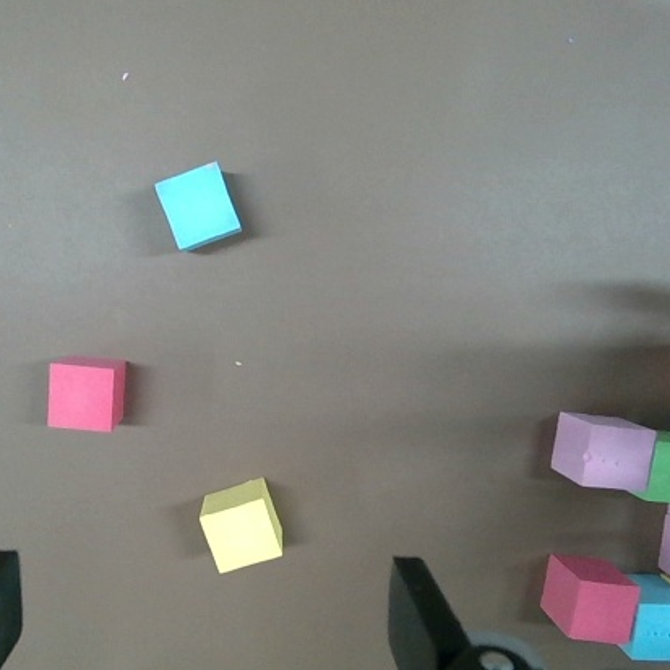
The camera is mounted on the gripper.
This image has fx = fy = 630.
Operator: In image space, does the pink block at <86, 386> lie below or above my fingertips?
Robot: In the image, the pink block at <86, 386> is above the fingertips.
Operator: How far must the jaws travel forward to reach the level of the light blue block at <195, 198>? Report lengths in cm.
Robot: Along the tool axis, the light blue block at <195, 198> sits beyond the tool tip by 40.2 centimeters.
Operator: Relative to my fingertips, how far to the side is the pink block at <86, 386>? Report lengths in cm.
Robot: In the left-right direction, the pink block at <86, 386> is displaced from the claw by 13.4 centimeters to the left.
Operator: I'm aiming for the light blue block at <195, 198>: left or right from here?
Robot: The side of the gripper that the light blue block at <195, 198> is on is the left.
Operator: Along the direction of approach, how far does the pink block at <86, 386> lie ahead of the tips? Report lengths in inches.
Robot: The approach depth from the fingertips to the pink block at <86, 386> is about 16.0 inches.
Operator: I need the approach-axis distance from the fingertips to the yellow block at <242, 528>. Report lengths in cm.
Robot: The fingertips would draw even with the yellow block at <242, 528> after a forward move of 41.0 centimeters.
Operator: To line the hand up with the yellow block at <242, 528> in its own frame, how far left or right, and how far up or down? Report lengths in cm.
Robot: The sideways and vertical offset from the gripper's axis to the yellow block at <242, 528> is 0.7 centimeters to the right and 13.8 centimeters down.
